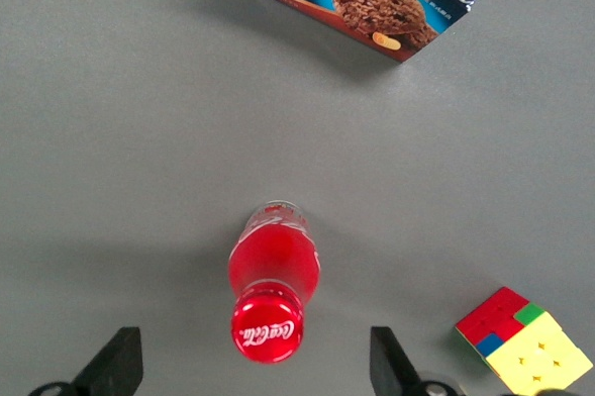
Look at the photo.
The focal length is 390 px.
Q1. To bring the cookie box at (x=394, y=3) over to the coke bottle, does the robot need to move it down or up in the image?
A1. down

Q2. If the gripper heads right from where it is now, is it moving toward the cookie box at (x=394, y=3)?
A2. Yes

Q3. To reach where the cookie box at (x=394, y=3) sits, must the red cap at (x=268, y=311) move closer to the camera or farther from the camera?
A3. farther

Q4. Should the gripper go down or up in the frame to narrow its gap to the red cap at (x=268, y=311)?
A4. up

